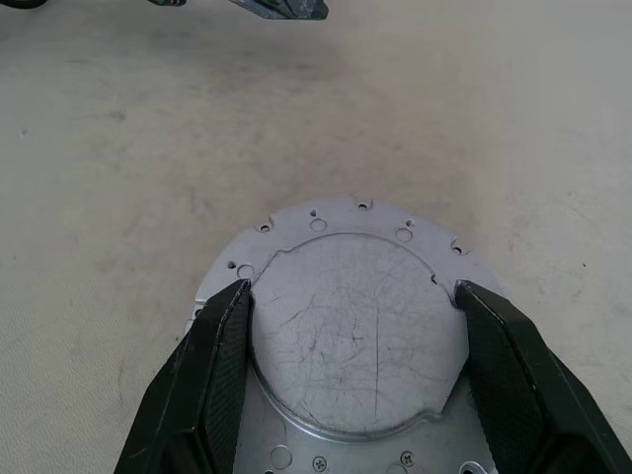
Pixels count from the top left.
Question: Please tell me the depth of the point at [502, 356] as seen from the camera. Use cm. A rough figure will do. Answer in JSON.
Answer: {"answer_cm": 8}

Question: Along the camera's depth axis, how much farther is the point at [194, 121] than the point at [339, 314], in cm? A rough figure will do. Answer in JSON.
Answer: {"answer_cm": 8}

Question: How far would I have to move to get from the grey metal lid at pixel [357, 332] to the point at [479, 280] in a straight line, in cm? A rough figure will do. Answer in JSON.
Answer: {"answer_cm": 4}

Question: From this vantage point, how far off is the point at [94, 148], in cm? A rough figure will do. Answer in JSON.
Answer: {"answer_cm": 16}

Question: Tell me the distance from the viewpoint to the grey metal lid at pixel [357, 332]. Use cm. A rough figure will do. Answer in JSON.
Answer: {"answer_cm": 9}

